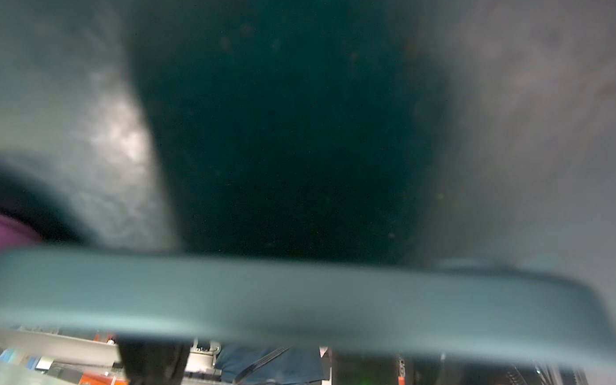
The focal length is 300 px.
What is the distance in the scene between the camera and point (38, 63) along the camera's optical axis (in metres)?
0.036

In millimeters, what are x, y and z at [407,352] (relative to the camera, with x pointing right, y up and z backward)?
(16, -25, -50)

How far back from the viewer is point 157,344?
2.98 inches

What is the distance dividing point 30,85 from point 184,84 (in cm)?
2.1

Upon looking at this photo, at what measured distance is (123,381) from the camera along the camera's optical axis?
6.59 inches

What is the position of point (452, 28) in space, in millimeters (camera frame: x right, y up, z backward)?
(16, 17, -33)

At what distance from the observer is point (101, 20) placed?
0.105ft

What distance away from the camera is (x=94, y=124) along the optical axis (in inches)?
1.65

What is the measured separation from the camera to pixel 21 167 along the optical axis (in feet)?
0.158

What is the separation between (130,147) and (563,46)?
0.058m

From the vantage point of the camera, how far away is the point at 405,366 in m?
0.096

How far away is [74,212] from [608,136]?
8.9 centimetres

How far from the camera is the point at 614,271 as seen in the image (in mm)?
68

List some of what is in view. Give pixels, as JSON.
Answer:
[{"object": "grey phone", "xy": [264, 301]}]

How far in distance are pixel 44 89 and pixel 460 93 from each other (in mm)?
55
